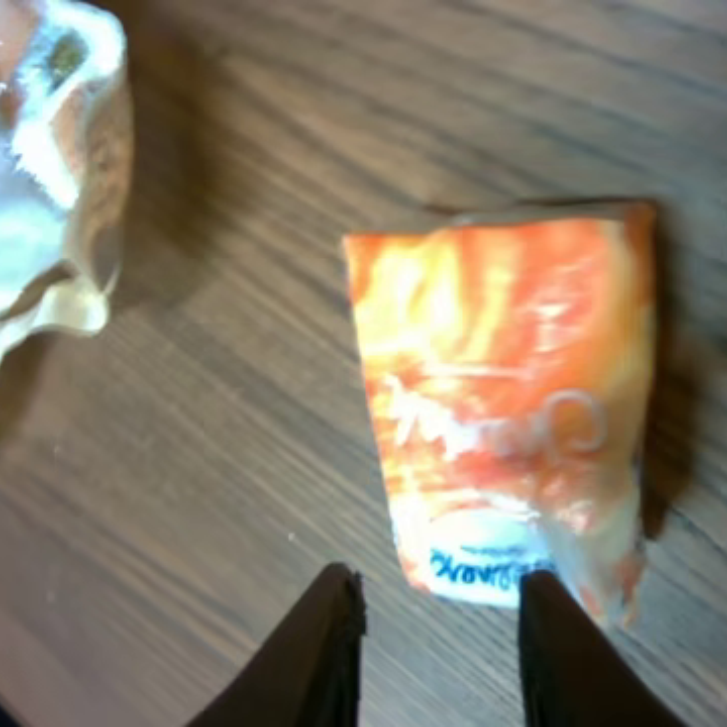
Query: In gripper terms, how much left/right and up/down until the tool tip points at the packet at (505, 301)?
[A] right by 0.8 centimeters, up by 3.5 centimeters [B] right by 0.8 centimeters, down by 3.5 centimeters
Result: A
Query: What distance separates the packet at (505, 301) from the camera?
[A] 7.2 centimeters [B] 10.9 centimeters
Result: B
